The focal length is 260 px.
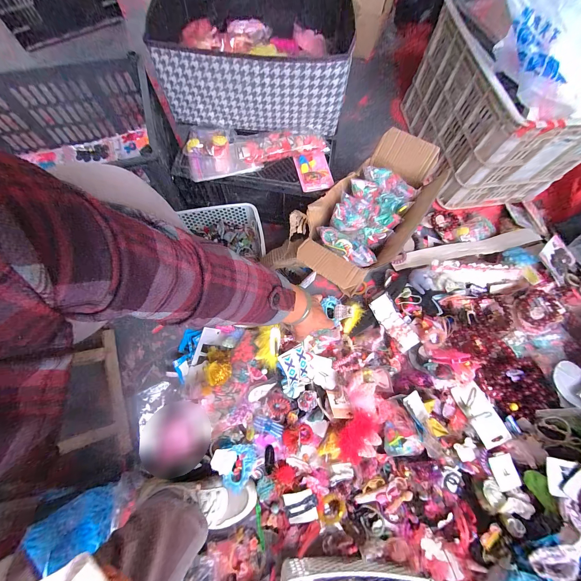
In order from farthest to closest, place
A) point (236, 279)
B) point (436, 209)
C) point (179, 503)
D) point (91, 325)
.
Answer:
point (436, 209)
point (179, 503)
point (91, 325)
point (236, 279)

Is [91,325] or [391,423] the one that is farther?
[391,423]

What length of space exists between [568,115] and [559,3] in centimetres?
21.0

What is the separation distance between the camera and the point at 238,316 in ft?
1.131

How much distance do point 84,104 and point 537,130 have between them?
1.108m

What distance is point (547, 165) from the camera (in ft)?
2.333

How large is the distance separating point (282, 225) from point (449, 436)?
666mm

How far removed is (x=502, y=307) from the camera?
0.625 metres

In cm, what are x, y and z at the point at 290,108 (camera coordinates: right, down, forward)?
(0.1, -40.7, 58.6)

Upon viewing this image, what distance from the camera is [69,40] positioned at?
1112 millimetres

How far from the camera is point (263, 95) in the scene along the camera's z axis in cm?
56.0

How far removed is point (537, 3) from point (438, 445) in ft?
3.016

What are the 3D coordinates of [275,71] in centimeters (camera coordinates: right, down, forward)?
(-2.9, -42.7, 51.1)

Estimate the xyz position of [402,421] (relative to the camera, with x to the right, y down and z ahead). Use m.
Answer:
(0.236, 0.274, 0.549)

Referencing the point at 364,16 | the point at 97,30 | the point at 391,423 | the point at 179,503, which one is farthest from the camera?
the point at 97,30

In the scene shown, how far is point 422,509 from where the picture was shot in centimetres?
57.7

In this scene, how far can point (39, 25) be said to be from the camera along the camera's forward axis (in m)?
1.015

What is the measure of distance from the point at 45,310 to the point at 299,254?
1.425 ft

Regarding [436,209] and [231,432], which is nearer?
[231,432]

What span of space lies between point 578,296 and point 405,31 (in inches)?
43.54

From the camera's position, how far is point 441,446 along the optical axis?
1.933ft

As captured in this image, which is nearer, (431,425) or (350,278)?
(350,278)

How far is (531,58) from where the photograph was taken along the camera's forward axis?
532mm
